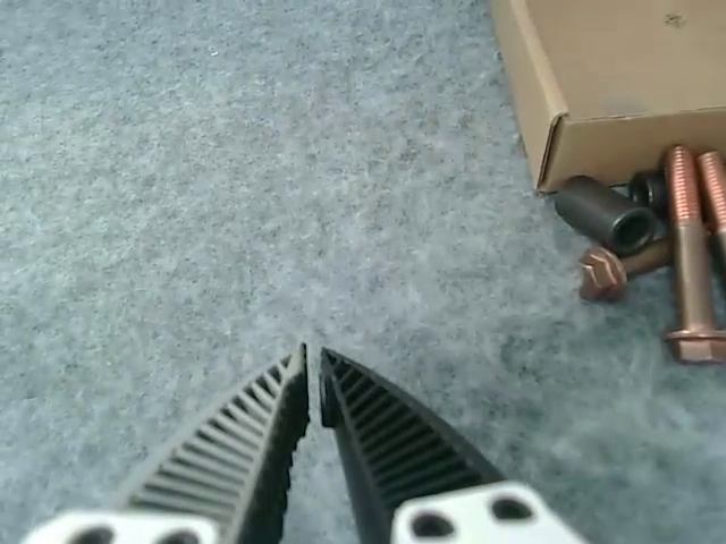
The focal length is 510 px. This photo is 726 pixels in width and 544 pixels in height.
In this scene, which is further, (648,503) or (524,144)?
(524,144)

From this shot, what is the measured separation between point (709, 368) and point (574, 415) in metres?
0.05

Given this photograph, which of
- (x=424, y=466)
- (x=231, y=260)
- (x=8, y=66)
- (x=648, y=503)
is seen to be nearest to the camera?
(x=424, y=466)

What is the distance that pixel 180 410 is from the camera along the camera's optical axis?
7.47 inches

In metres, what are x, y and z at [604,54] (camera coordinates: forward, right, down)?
(0.238, 0.113, -0.103)

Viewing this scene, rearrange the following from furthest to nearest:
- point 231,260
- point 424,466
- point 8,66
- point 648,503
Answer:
point 8,66, point 231,260, point 648,503, point 424,466

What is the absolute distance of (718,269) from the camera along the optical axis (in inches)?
7.08

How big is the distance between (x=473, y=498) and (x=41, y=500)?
17.9 centimetres

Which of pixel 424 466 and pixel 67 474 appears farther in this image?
pixel 67 474

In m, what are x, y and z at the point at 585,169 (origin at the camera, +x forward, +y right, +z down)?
(0.196, 0.086, -0.041)

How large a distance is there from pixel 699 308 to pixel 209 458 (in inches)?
6.15

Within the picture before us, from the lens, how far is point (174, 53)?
0.29m

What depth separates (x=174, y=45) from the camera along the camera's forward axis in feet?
0.95

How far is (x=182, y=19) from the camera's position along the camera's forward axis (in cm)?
29.9

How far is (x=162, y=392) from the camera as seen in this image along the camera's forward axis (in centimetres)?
19.5

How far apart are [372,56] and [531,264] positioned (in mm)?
140

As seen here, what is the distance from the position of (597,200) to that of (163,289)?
0.570 ft

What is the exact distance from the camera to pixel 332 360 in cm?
12.5

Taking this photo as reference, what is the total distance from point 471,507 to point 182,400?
0.14 metres

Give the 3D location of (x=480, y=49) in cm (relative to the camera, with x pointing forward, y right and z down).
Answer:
(25.2, 5.9, -11.1)

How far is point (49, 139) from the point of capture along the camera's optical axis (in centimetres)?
26.9

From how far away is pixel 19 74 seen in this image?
29.8 centimetres

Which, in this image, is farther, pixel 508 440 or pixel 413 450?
pixel 508 440
